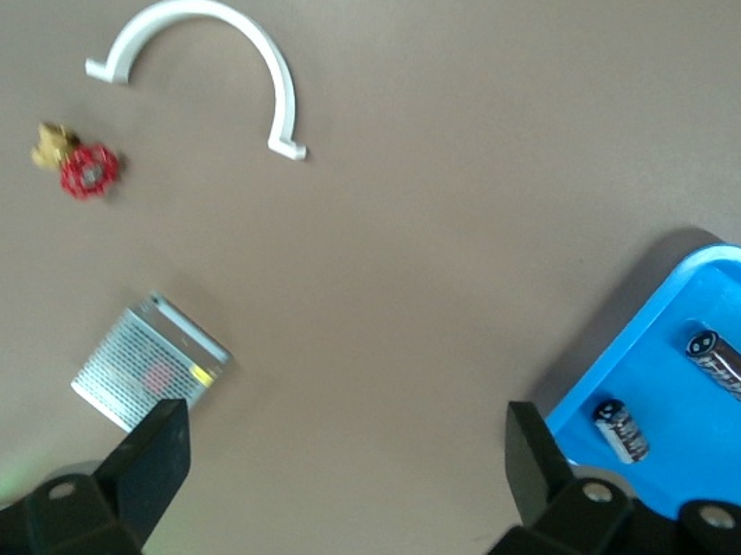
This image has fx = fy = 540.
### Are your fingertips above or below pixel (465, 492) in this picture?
Above

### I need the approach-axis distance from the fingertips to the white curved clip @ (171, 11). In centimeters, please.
Roughly 29 cm

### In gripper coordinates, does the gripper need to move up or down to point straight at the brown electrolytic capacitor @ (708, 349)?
Down

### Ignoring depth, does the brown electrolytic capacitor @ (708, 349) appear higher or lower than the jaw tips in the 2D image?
Higher

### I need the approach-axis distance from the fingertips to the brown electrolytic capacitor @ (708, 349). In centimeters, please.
Roughly 26 cm

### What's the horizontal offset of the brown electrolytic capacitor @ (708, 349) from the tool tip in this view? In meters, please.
Right 0.27 m

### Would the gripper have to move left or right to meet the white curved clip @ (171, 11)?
Left

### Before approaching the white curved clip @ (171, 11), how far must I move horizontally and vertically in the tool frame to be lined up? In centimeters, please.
Left 16 cm, then up 21 cm

